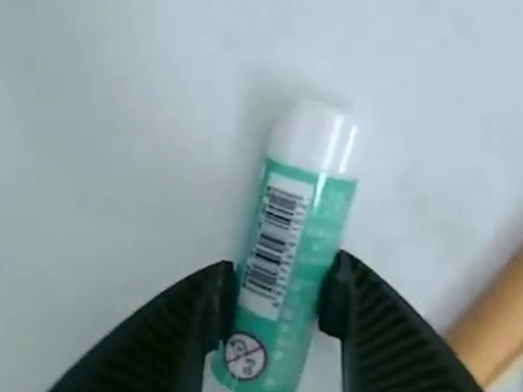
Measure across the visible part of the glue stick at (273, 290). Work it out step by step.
Real span ≈ 1.9 cm
Edge pixels: (238, 281), (317, 303)
Span in pixels = √((317 − 238)² + (303 − 281)²) = 82 px
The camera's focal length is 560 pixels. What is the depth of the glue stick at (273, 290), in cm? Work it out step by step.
Distance = focal length × real span / span in pixels = 560 × 1.9 / 82 = 13.0 cm
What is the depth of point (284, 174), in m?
0.13
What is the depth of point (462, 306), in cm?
13.5
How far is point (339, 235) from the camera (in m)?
0.14
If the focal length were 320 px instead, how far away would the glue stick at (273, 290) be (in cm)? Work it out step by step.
Distance = focal length × real span / span in pixels = 320 × 1.9 / 82 = 7.4 cm
